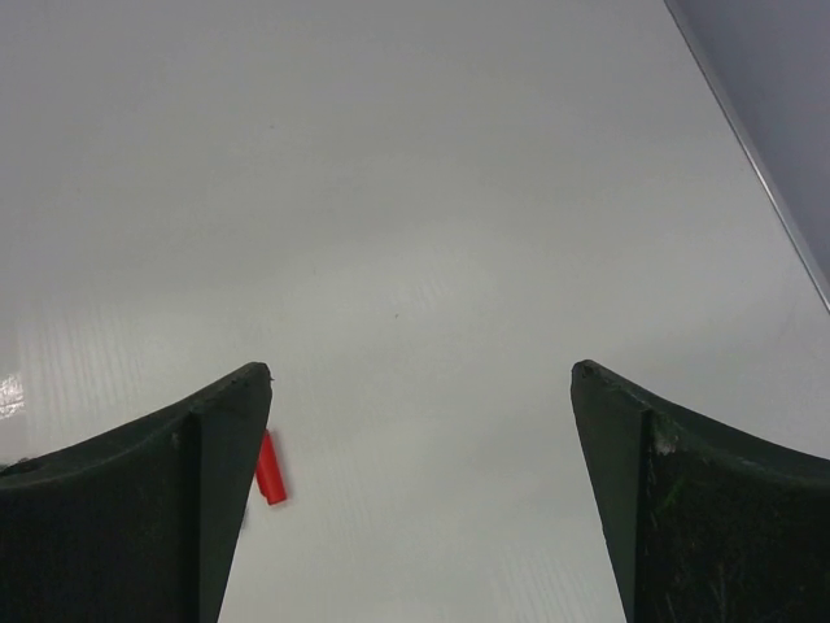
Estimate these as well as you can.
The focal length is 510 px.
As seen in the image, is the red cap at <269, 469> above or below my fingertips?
below

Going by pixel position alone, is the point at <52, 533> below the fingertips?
yes

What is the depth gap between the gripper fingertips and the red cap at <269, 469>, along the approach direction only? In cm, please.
3.3 cm

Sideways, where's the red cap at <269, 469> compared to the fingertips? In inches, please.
3.4 in to the left

